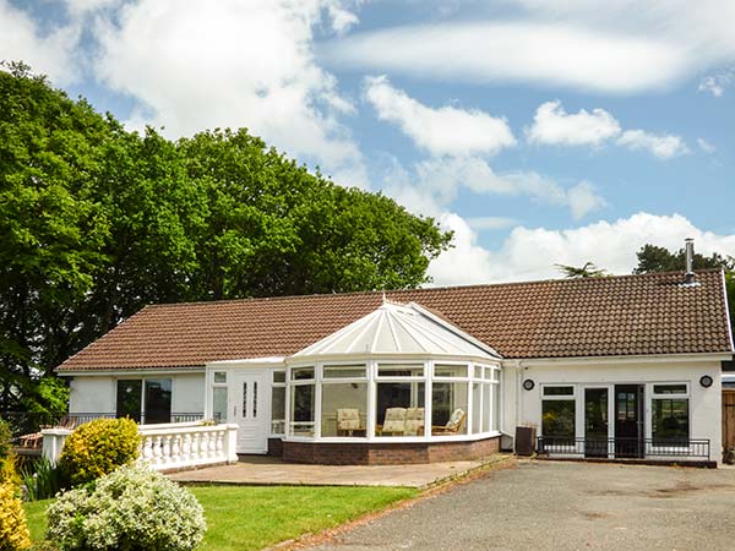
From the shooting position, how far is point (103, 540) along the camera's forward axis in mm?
9445

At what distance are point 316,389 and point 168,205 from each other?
55.6 feet

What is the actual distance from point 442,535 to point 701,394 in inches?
538

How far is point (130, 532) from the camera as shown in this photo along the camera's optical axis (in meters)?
9.45

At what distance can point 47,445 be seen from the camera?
57.7ft

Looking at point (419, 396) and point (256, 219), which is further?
point (256, 219)

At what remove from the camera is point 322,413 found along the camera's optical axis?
22.6 meters

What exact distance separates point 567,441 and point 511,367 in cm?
257

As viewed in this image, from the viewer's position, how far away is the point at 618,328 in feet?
83.3

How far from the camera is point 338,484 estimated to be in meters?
17.3

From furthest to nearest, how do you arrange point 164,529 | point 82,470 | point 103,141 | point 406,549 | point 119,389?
point 103,141
point 119,389
point 82,470
point 406,549
point 164,529

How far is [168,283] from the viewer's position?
4212 centimetres

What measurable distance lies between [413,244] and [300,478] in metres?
30.2

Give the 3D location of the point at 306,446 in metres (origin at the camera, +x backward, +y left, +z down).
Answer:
(-22.58, 1.52, 4.27)

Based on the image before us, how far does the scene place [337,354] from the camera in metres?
22.6

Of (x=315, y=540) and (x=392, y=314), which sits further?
(x=392, y=314)

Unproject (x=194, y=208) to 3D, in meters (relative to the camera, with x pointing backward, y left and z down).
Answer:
(-38.38, 7.37, -2.84)

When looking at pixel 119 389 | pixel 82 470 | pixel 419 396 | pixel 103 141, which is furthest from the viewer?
pixel 103 141

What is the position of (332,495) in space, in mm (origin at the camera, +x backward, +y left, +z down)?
(-15398, 596, 3751)

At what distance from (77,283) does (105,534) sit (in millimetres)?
25452

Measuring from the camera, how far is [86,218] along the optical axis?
35.1 meters

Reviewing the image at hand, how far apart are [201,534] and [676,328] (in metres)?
17.9

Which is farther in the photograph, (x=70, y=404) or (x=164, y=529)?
(x=70, y=404)
